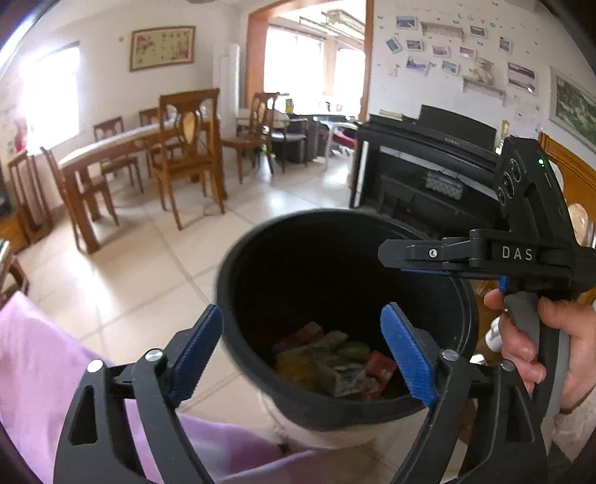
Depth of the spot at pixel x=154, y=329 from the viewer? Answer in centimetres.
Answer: Approx. 87.2 cm.
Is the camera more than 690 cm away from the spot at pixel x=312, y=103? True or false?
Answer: False.
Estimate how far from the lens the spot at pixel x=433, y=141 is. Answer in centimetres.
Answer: Approx. 115.5 cm.
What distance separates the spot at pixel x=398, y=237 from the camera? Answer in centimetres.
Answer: Approx. 28.5 cm.
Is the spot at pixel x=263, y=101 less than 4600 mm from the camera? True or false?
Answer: True.
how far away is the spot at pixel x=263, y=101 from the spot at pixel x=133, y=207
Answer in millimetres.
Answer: Approx. 1776 mm.
